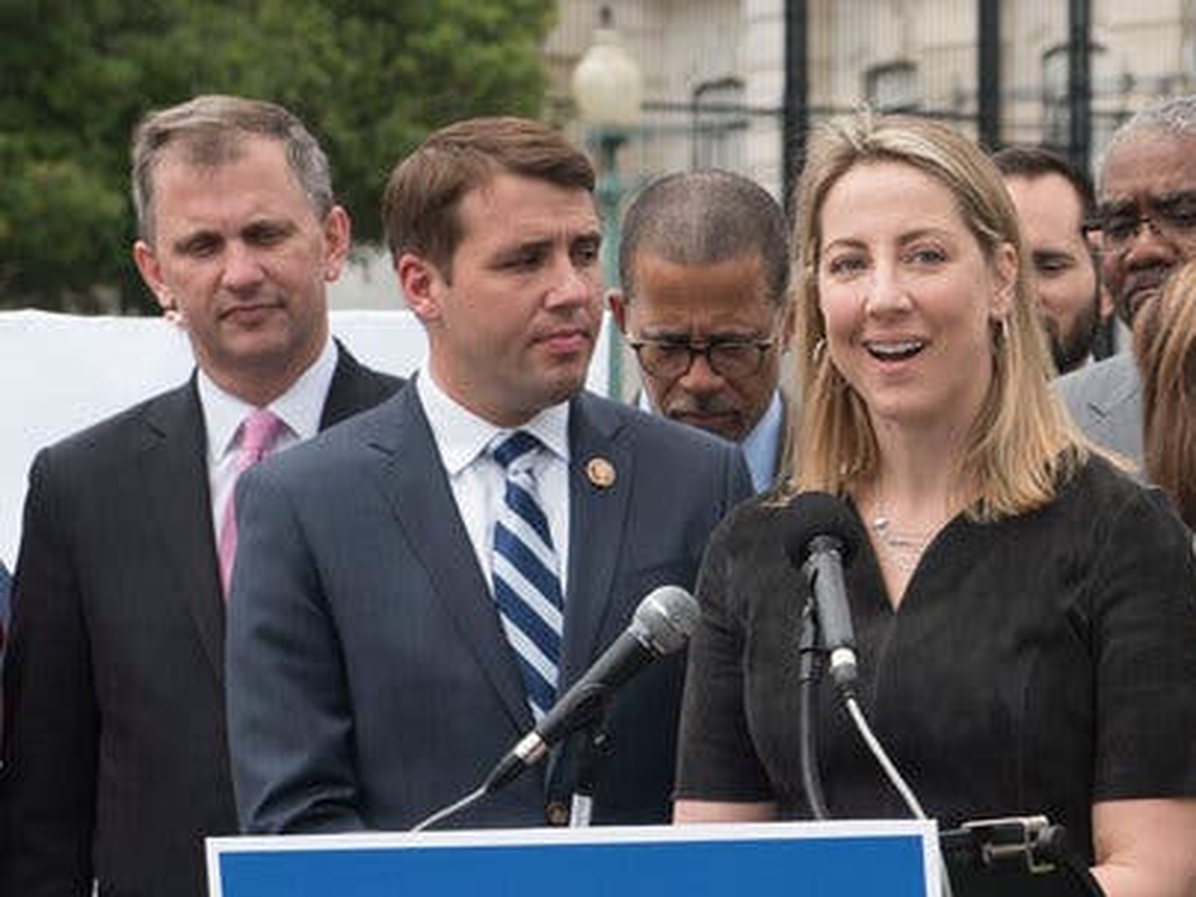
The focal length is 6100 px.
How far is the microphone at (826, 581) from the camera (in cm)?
739.0
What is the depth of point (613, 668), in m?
7.483
